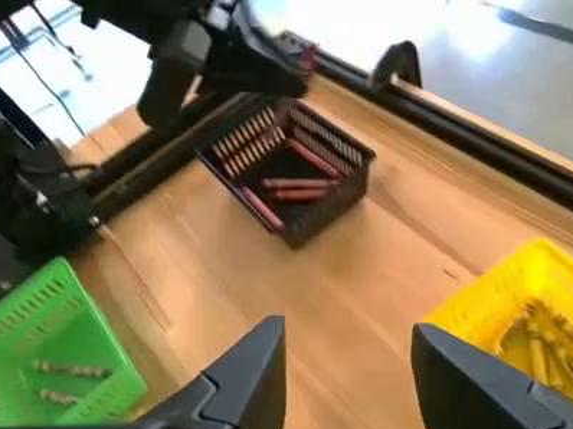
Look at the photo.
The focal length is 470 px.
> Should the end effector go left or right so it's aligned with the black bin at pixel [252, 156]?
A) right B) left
B
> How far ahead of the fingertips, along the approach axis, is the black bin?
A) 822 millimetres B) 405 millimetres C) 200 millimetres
B
